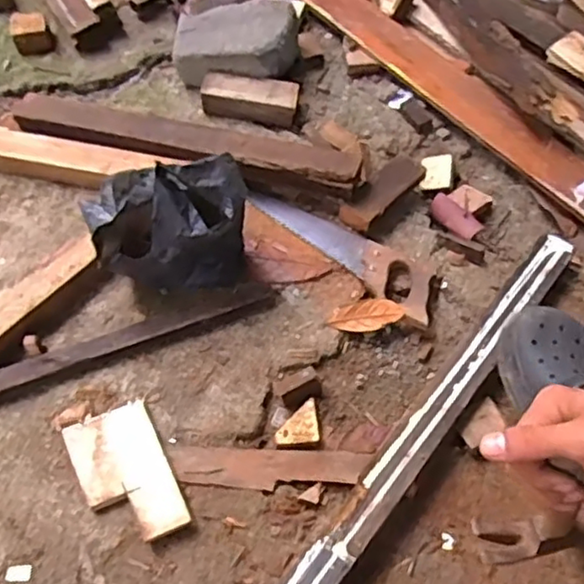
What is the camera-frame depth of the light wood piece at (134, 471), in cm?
79.5
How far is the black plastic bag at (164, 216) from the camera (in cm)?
87.3
